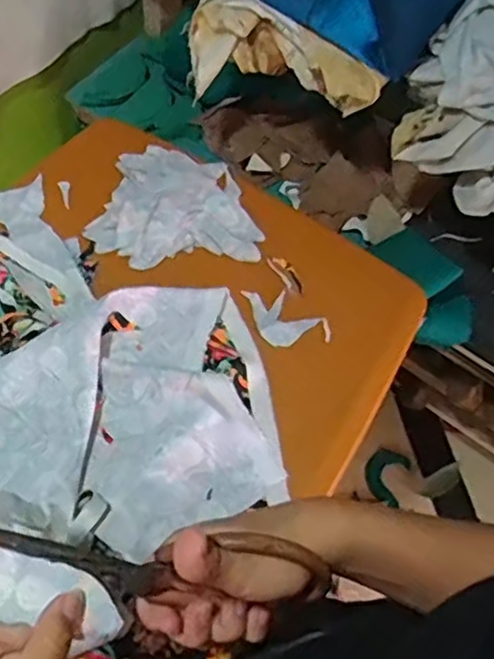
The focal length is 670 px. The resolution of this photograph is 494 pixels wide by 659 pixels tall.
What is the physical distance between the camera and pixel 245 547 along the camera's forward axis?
338mm

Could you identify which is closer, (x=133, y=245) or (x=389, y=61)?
(x=389, y=61)

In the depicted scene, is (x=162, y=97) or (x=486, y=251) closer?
(x=486, y=251)

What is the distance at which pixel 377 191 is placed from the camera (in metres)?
0.92

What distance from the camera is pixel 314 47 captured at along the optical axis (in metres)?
0.68

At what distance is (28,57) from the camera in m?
0.95

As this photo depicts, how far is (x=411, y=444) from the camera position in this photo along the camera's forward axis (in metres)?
1.41

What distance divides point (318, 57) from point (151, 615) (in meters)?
0.55

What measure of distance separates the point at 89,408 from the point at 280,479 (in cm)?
18.4

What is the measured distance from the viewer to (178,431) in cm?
62.5

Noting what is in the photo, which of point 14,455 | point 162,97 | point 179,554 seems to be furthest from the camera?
point 162,97

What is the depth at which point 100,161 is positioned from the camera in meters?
0.81

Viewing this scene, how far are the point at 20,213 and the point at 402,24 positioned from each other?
459 millimetres

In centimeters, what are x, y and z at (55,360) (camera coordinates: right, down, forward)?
(-18.3, 2.9, 63.6)

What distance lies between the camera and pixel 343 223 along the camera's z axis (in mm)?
894

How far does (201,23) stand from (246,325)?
1.139ft

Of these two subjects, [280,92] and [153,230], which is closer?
[153,230]

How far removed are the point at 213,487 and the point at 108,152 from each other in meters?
0.44

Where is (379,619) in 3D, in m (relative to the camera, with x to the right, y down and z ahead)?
(0.080, 0.174, 0.446)

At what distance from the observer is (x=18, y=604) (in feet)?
1.13

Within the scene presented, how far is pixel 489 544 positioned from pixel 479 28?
472mm

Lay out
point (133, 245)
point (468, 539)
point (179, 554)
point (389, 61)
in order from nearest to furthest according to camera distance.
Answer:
point (179, 554), point (468, 539), point (389, 61), point (133, 245)

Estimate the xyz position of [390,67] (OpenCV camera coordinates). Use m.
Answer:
(0.146, -0.266, 0.669)
